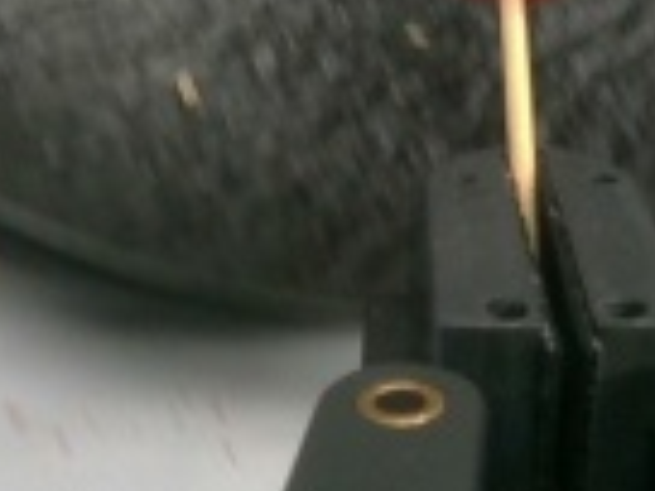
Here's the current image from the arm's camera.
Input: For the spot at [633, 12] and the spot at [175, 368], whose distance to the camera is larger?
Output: the spot at [633, 12]
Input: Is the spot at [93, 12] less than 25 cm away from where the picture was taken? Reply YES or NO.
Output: YES
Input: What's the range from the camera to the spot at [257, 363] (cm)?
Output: approx. 17.3 cm
